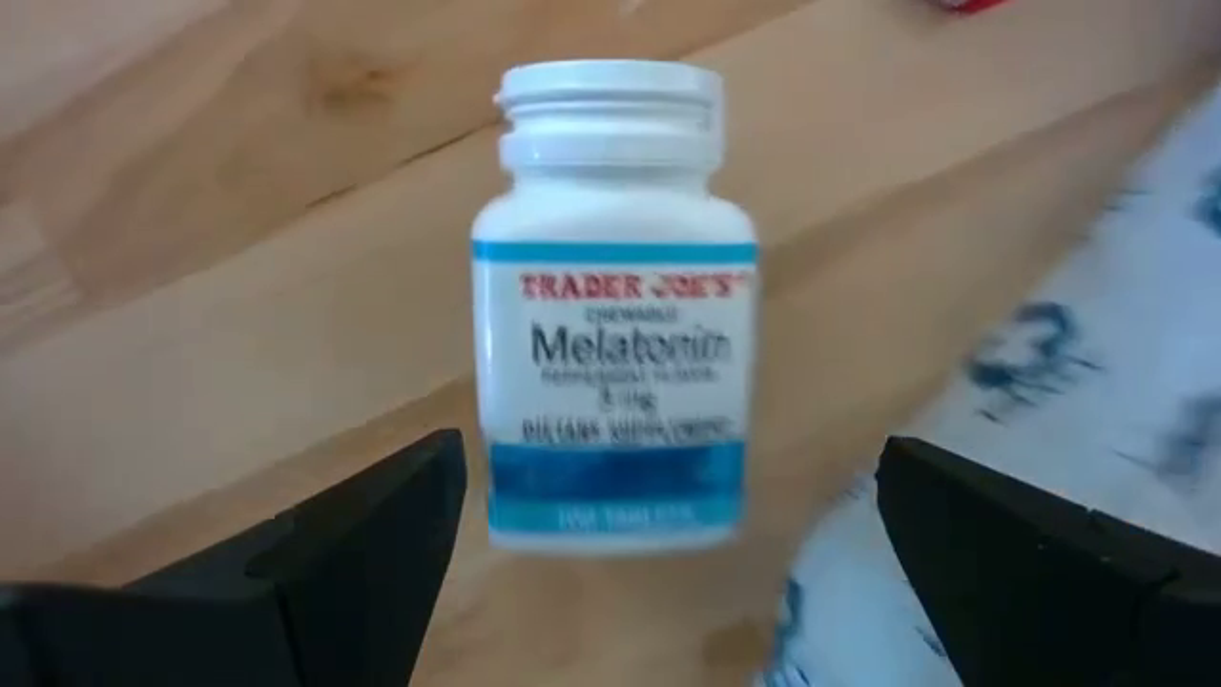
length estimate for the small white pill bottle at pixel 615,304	84 mm
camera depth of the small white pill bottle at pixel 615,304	103 mm
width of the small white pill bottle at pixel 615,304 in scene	49 mm
